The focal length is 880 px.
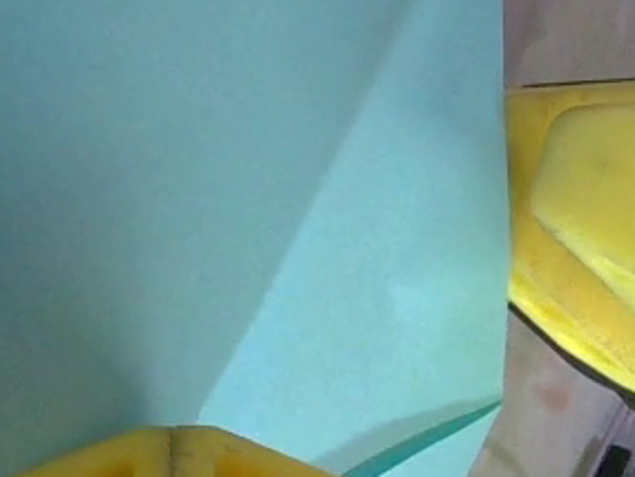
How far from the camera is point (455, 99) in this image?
136 mm

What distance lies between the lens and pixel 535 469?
33.9 cm

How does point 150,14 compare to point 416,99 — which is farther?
point 416,99

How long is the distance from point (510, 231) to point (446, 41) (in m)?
0.036

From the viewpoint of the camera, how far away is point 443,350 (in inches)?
5.87

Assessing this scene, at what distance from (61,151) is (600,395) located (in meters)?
0.397

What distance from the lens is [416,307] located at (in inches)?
5.52

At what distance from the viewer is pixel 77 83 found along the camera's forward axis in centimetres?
7.3

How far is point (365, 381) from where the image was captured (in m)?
0.133

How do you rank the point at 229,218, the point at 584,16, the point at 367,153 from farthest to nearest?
1. the point at 584,16
2. the point at 367,153
3. the point at 229,218

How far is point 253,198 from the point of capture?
10.1 cm

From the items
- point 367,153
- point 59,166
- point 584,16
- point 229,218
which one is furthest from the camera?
point 584,16

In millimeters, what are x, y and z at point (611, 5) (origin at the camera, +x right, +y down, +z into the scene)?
(85, -68, 268)

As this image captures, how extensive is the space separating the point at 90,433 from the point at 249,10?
0.047 metres

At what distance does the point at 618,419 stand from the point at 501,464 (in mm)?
246

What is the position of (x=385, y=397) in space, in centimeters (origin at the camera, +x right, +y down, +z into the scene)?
(1.0, 2.3, 13.9)

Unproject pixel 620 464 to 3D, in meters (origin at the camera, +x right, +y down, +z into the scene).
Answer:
(0.153, 0.114, 0.499)

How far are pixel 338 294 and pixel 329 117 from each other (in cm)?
2.5

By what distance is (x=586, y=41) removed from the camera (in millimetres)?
252

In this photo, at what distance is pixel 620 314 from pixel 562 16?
94 mm

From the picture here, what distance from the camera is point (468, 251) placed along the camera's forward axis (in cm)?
14.7

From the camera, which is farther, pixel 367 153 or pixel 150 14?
pixel 367 153
